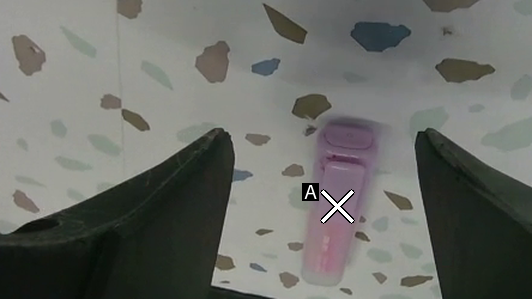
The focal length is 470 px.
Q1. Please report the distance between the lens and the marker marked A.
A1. 19.1 centimeters

